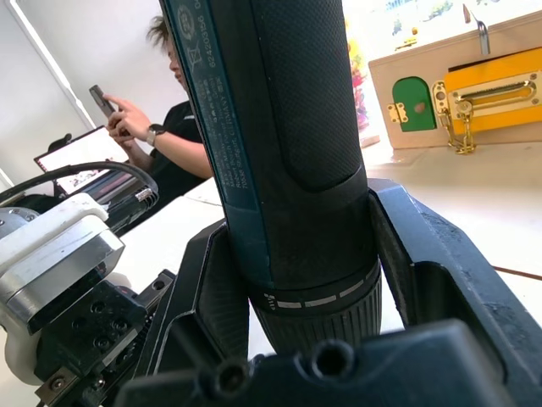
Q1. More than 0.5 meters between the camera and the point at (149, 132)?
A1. yes

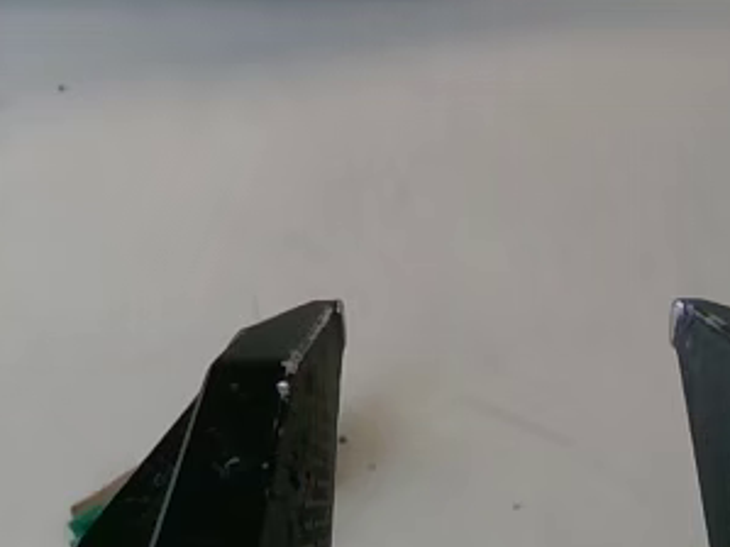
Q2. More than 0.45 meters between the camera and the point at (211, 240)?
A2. no

